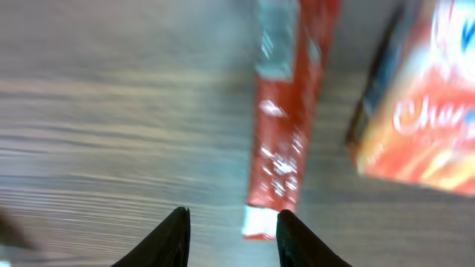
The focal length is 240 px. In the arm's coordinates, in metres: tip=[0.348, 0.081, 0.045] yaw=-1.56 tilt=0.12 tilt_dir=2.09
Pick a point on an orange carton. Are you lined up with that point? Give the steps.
Orange carton: at (413, 133)
Going straight down, the gripper lands at: (245, 150)
Error right in the image ≈ 0.069 m
Error up in the image ≈ 0.030 m
Image right, in the arm's axes = (cos(yaw), sin(yaw)) = (cos(-1.56), sin(-1.56)) = (0.011, -1.000)
Image up, in the arm's axes = (-sin(yaw), cos(yaw)) = (1.000, 0.011)
Move = error right × image right + error up × image up = 0.069 × (0.011, -1.000) + 0.030 × (1.000, 0.011) = (0.031, -0.069) m
New position = tip + move = (0.348, 0.081) + (0.031, -0.069) = (0.379, 0.012) m
Length of the move = √(0.031² + (-0.069)²) = 0.076 m
Lined up (within 0.02 m)? 0.076 ≥ 0.02, so no
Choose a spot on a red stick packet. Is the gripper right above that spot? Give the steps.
Red stick packet: at (297, 21)
Going straight down, the gripper lands at: (245, 150)
Error right in the image ≈ 0.022 m
Error up in the image ≈ 0.069 m
Image right, in the arm's axes = (cos(yaw), sin(yaw)) = (cos(-1.56), sin(-1.56)) = (0.011, -1.000)
Image up, in the arm's axes = (-sin(yaw), cos(yaw)) = (1.000, 0.011)
Move = error right × image right + error up × image up = 0.022 × (0.011, -1.000) + 0.069 × (1.000, 0.011) = (0.069, -0.021) m
New position = tip + move = (0.348, 0.081) + (0.069, -0.021) = (0.417, 0.060) m
Length of the move = √(0.069² + (-0.021)²) = 0.072 m
Lined up (within 0.02 m)? 0.072 ≥ 0.02, so no
